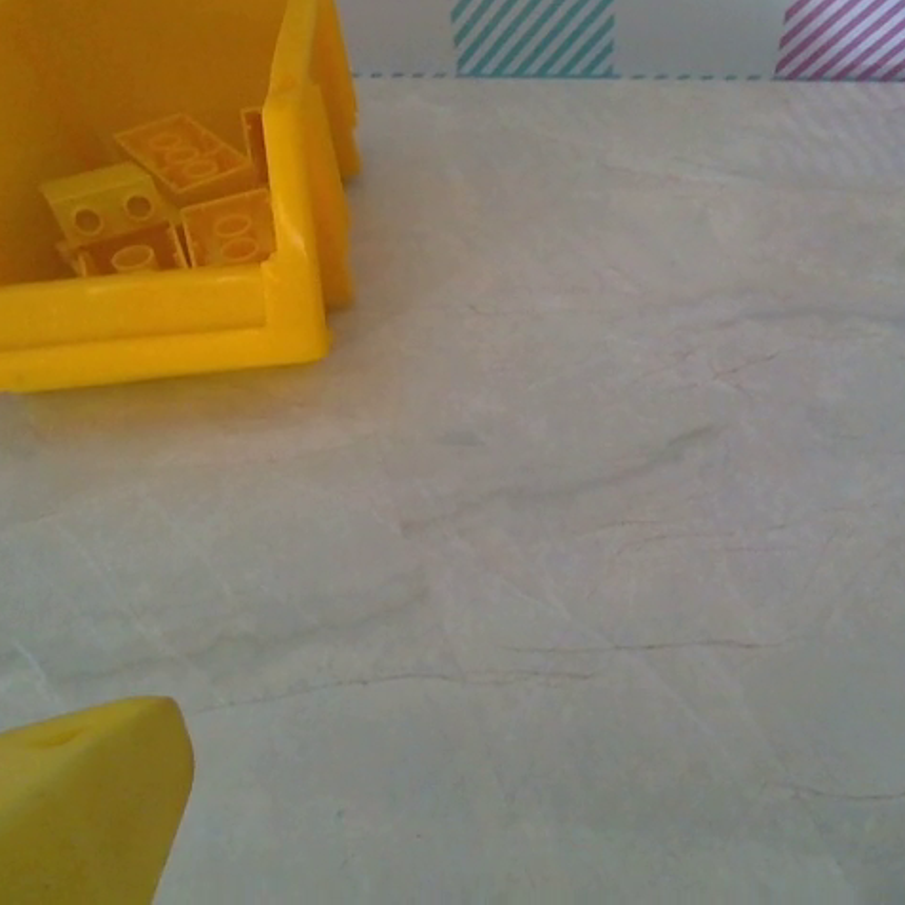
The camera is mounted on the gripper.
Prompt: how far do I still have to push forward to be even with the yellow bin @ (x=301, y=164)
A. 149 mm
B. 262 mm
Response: A

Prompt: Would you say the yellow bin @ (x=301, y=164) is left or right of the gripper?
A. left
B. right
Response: A

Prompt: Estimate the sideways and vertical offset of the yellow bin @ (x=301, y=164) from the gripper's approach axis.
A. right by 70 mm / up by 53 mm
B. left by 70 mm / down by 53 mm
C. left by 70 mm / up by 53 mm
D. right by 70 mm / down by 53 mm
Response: C

